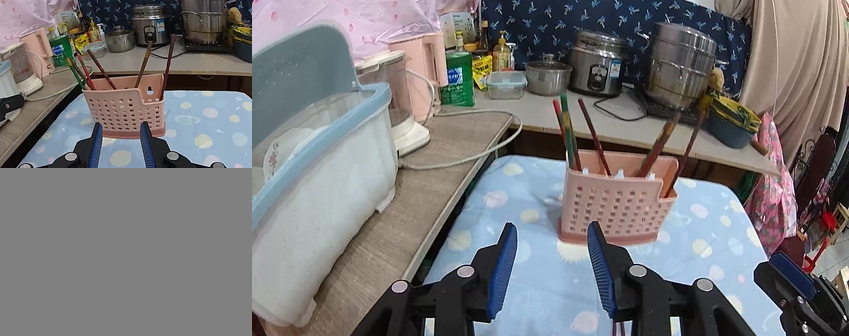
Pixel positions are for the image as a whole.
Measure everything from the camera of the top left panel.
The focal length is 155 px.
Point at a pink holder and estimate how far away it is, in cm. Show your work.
Pixel: (126, 111)
Edge pixels: (90, 110), (164, 104)
Span in the image = sqrt((164 - 90)**2 + (110 - 104)**2) = 74 px
Actual span ~ 17.9 cm
Distance from the camera = focal length * actual span / span in the image = 155 * 17.9 / 74 = 37.5 cm
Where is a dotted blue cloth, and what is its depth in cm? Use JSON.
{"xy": [207, 146], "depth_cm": 30.7}
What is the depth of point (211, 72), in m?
0.560
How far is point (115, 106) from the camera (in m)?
0.351
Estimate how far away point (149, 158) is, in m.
0.083
